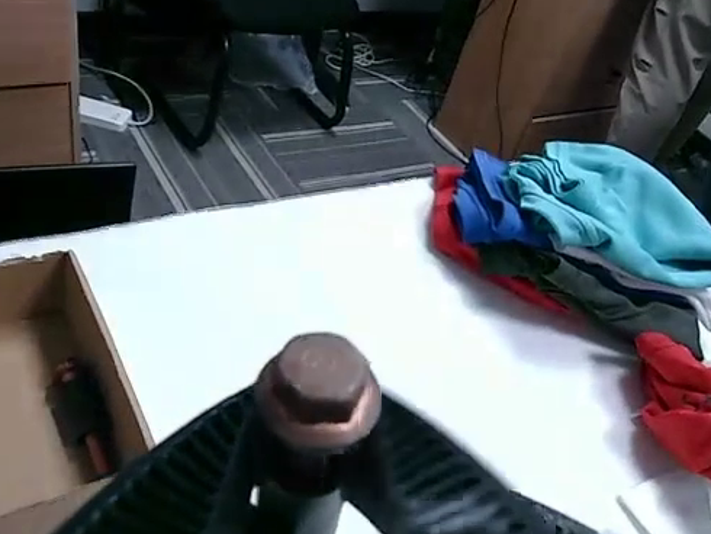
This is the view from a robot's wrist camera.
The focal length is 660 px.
Question: Is the bolt located at (319, 383) nearer the camera than the cardboard box located at (103, 343), or is it the reverse?
Answer: bolt

Question: Is point (124, 360) nearer the camera than point (653, 289), or is it the reverse?
Answer: point (124, 360)

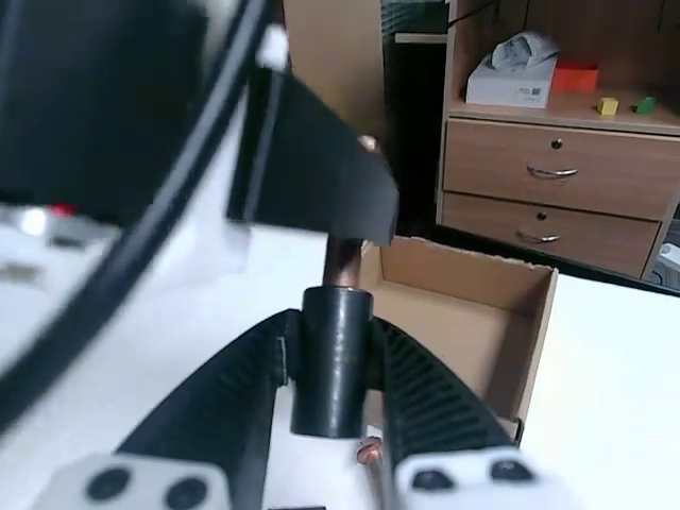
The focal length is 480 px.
Question: Is the black sleeve located at (333, 373) nearer the camera than point (260, 262), or is it the reverse?
Answer: black sleeve located at (333, 373)

Question: Is point (505, 452) nearer the camera than point (286, 491), or is it the reverse?
Answer: point (505, 452)

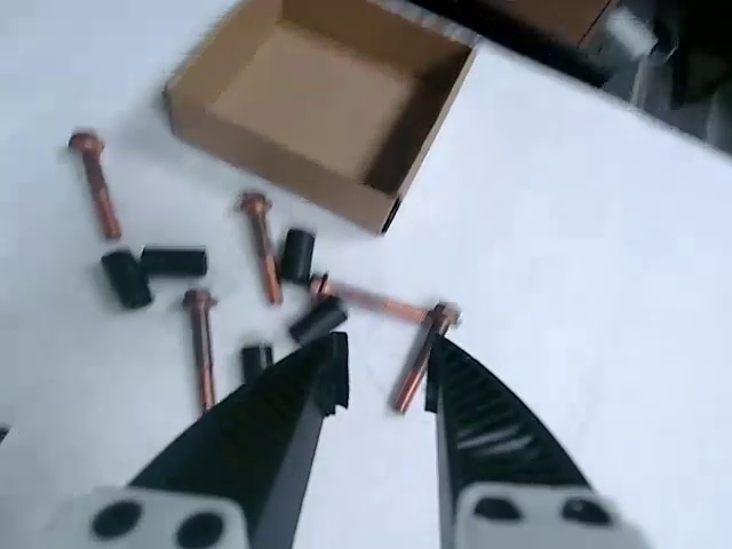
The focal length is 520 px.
Question: Is point (304, 58) nearer the camera than point (25, 340), or is it the reverse?
Answer: point (25, 340)

Question: Is point (683, 47) nearer the camera than the mating sleeve located at (317, 320), or is it the reverse?
Answer: mating sleeve located at (317, 320)

